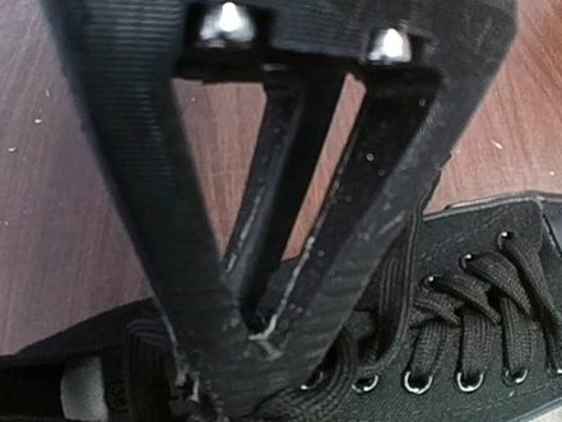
How far apart sideways are the gripper tips and the shoe at pixel (507, 321), and in what direction? (Unit: centimeters) No need to be exact. Use signs: + is left.
Answer:
-8
